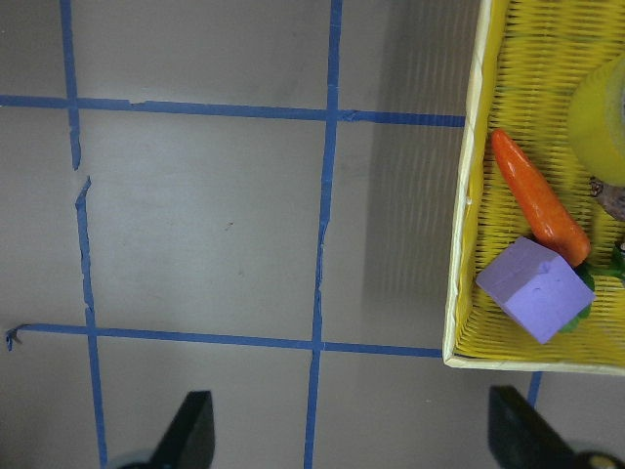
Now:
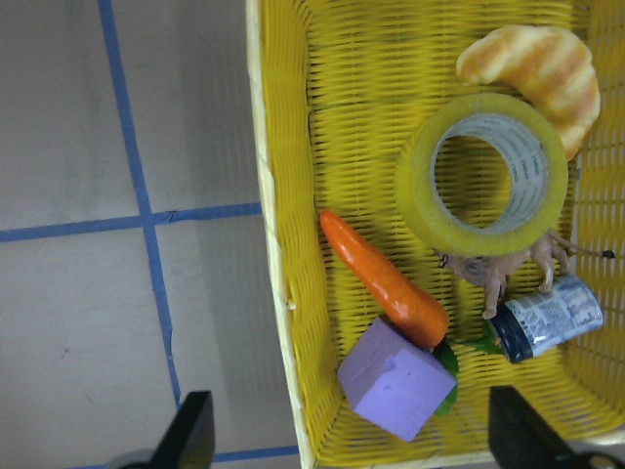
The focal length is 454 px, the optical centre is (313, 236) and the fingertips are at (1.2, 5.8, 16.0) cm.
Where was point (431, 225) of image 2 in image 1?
[614, 144]
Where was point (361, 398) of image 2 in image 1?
[512, 295]
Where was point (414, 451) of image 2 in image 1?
[541, 356]
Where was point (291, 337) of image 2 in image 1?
[462, 229]
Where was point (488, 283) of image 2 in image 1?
out of view
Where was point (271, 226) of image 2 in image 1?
[473, 123]
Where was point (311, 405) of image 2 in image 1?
[461, 296]
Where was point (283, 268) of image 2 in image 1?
[471, 162]
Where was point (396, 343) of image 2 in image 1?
[550, 253]
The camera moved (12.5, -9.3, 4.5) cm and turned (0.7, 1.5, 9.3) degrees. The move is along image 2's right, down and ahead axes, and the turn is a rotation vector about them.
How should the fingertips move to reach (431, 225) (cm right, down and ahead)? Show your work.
Match in image 1: (614, 144)
Lens distortion: small
With the camera's turn undone = (614, 144) rotated by (-0.7, -1.5, -9.3) degrees = (578, 106)
Shift in x = 578 - 431 = 147 px
Pixels from centre = 578 - 313 = 265 px
Depth = (focal length * move right - pixels from centre * move ahead) / shift = (454 * 12.5 - 265 * 4.5) / 147 = (5675 - 1192.5) / 147 = 4482.5 / 147 = 30.5 cm
Right of the camera = (x - centre x) * depth / focal length = (431 - 313) * 30.5 / 454 = 7.9 cm
Down from the camera = (y - centre y) * depth / focal length = (225 - 236) * 30.5 / 454 = -0.7 cm
Offset = (right, down, depth) - fingertips = (7.9, -0.7, 30.5) - (1.2, 5.8, 16.0) = (6.7, -6.5, 14.5) cm
Between the fingers? no
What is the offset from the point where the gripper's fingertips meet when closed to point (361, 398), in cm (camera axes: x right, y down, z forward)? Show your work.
Match in image 1: (512, 295)
Lens distortion: small
With the camera's turn undone = (512, 295) rotated by (-0.7, -1.5, -9.3) degrees = (506, 268)
Shift in x = 506 - 361 = 145 px
Pixels from centre = 506 - 313 = 193 px
Depth = (focal length * move right - pixels from centre * move ahead) / shift = (454 * 12.5 - 193 * 4.5) / 145 = (5675 - 868.5) / 145 = 4806.5 / 145 = 33.1 cm
Right of the camera = (x - centre x) * depth / focal length = (361 - 313) * 33.1 / 454 = 3.5 cm
Down from the camera = (y - centre y) * depth / focal length = (398 - 236) * 33.1 / 454 = 11.8 cm
Offset = (right, down, depth) - fingertips = (3.5, 11.8, 33.1) - (1.2, 5.8, 16.0) = (2.3, 6.0, 17.1) cm
Between the fingers? no
